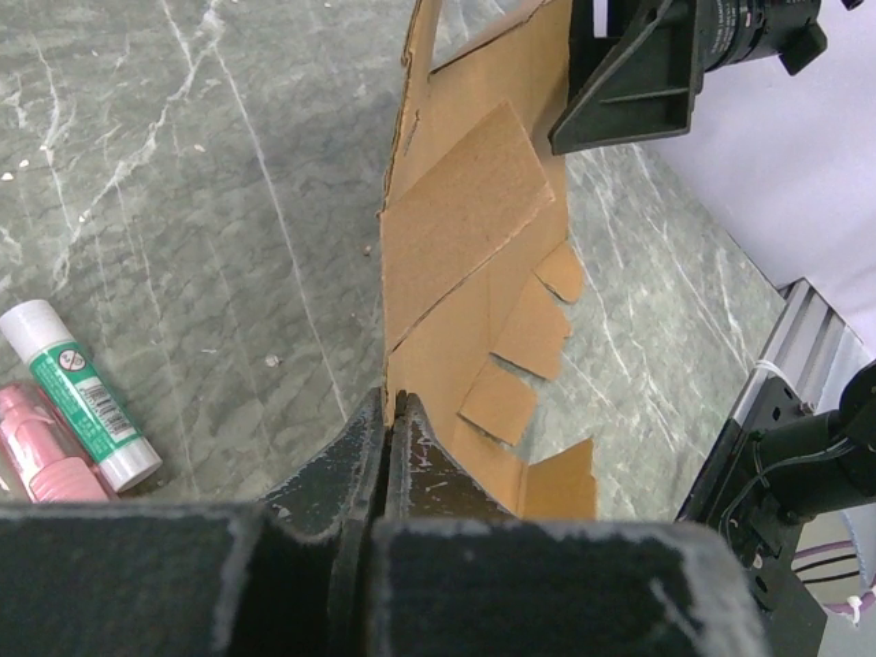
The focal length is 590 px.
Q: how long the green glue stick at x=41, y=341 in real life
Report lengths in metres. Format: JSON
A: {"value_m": 0.084}
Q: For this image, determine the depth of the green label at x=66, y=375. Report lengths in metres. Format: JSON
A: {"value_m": 0.224}
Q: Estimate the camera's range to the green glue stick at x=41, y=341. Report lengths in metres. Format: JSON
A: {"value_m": 0.225}
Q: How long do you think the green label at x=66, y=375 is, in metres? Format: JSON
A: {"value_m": 0.046}
